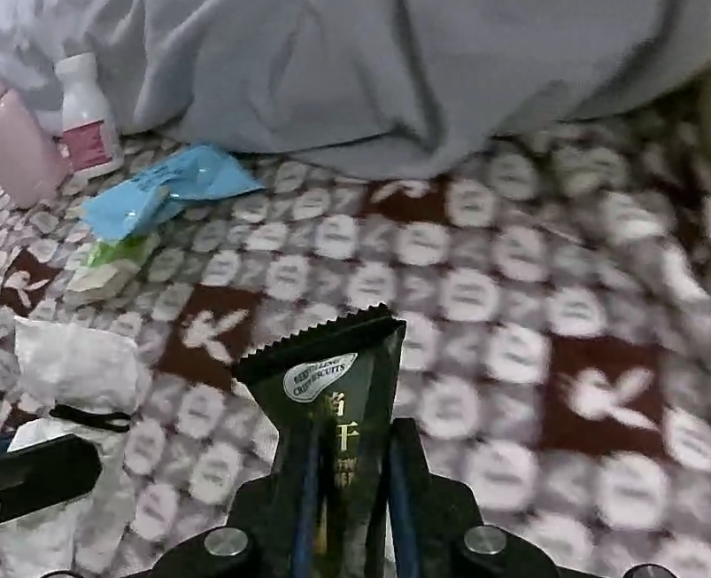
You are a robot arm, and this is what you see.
1. How far away does the dark green biscuit wrapper at (337, 378) sit from the point where this was shot? Reply in plain English.
The depth is 120mm.
2. What depth does the camera see the tissue at (76, 370) at? Reply in plain English.
Roughly 147mm from the viewpoint.
3. How much distance separates the camera from point (698, 12)? Reply in plain English.
181mm, roughly.
4. Which is the more distant of point (57, 204) and point (292, 308)? Reply in plain English.
My answer is point (57, 204).
5. Looking at this photo, what's the depth of point (398, 24)? Reply in plain English.
About 257mm from the camera.
